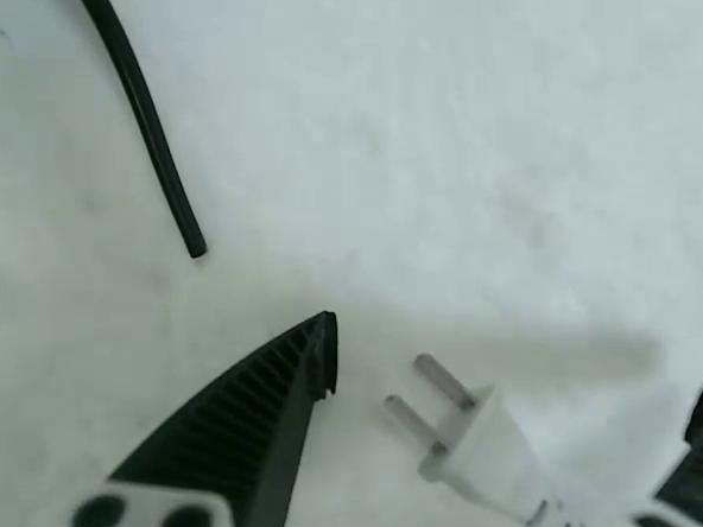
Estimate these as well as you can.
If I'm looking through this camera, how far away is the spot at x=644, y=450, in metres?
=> Approximately 0.125 m.
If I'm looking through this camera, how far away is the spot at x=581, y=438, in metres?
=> Approximately 0.126 m.
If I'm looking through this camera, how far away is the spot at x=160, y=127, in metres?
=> Approximately 0.118 m.
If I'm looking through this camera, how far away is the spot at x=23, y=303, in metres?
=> Approximately 0.137 m.
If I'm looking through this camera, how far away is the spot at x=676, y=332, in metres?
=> Approximately 0.119 m.
